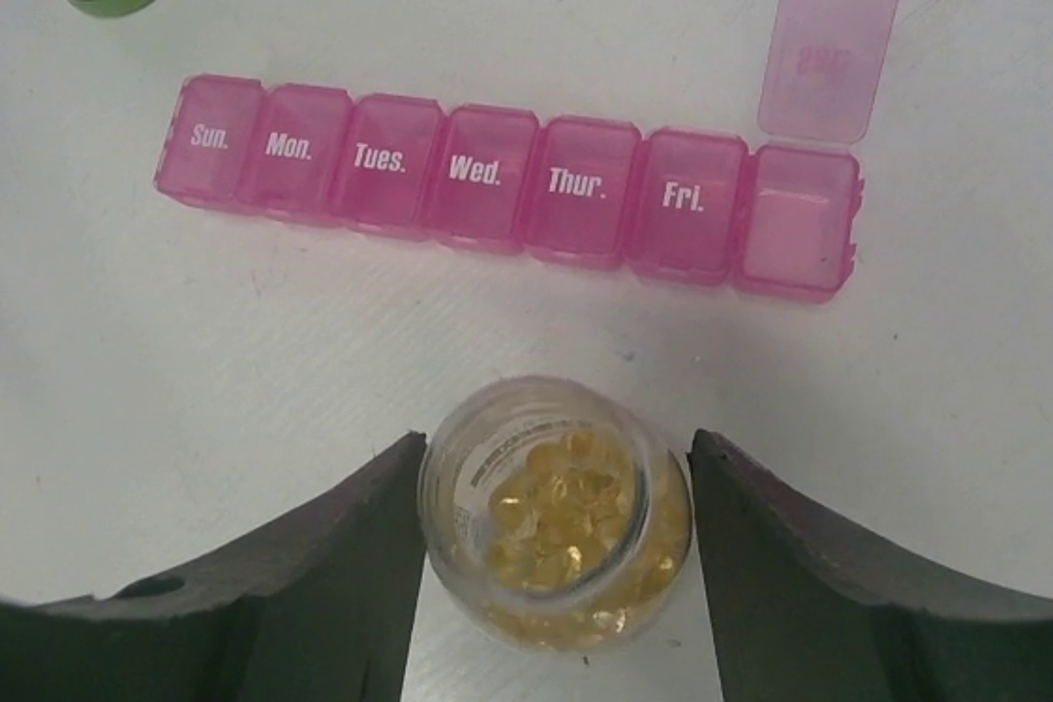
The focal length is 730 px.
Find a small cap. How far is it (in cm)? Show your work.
Location: (836, 17)
Edges: (772, 46), (881, 67)
Size in the image = √((881 - 772)² + (67 - 46)²) = 111 px
Physical size ≈ 2.7 cm
Depth = focal length · physical size / size in the image = 730 · 2.7 / 111 = 17.8 cm
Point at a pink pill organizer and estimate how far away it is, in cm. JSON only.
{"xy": [689, 207], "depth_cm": 18.9}
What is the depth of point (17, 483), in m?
0.23
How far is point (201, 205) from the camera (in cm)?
22.4
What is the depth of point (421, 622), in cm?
20.1
